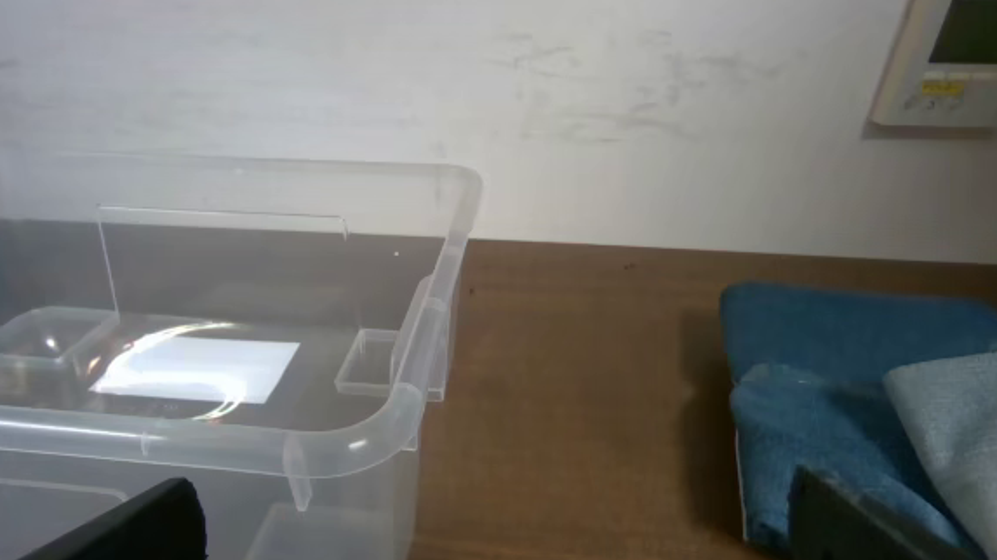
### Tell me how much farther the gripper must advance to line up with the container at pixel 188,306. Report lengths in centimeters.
34.3 cm

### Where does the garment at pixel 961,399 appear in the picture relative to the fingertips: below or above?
above

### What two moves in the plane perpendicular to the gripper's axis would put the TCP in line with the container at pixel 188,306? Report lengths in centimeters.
23.4 cm left and 12.3 cm down

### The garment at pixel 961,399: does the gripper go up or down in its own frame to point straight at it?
down

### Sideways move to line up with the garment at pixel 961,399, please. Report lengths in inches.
8.9 in right

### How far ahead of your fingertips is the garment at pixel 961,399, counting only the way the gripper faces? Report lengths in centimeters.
14.8 cm

